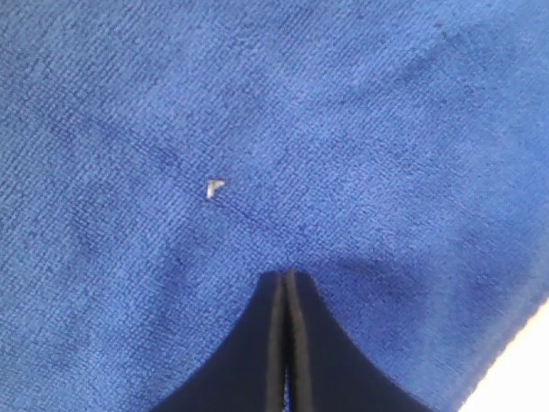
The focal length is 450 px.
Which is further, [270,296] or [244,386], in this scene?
[270,296]

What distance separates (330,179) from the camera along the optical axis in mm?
120

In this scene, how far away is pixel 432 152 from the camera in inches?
4.93

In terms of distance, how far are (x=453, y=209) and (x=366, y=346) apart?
0.05m

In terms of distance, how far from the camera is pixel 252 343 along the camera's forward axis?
0.273ft

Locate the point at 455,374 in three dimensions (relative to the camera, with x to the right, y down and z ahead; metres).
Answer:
(0.054, 0.050, 0.137)

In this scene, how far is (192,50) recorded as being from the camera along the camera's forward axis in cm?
10.8

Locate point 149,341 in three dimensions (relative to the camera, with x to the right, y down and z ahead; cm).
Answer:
(-3.2, 3.4, 11.6)

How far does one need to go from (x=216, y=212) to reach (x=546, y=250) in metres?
0.10

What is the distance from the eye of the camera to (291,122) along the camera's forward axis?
11.6cm

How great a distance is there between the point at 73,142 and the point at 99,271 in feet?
0.10

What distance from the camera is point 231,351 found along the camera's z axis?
0.08m

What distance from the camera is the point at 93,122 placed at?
10.6cm

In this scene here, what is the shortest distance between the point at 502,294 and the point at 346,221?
0.06 metres

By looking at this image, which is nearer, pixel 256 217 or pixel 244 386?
pixel 244 386

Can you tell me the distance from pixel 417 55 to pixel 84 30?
8.4 centimetres

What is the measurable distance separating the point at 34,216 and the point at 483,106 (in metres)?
0.12

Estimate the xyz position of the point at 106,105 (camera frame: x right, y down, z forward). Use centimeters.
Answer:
(-4.0, -2.4, 10.6)

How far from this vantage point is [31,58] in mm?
101

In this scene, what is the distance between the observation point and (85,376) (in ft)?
0.38

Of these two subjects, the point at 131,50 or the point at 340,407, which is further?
the point at 131,50
